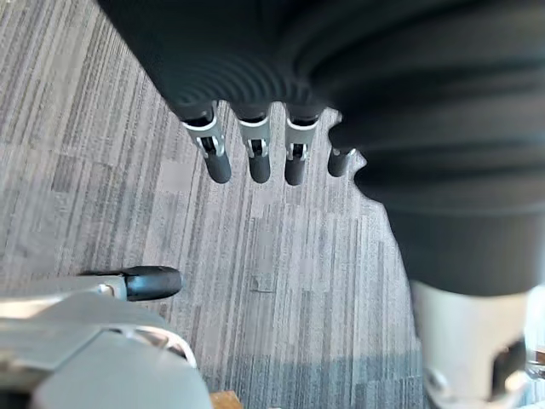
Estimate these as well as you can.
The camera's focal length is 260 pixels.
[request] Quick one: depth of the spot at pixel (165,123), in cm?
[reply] 58.5 centimeters.
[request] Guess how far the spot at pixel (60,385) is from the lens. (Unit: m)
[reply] 0.083 meters.
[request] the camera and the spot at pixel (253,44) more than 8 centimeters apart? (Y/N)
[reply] N.
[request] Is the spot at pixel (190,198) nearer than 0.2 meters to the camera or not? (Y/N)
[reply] N.
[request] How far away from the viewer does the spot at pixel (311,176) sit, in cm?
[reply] 71.5 centimeters.
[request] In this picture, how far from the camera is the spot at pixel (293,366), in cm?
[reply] 62.7 centimeters.
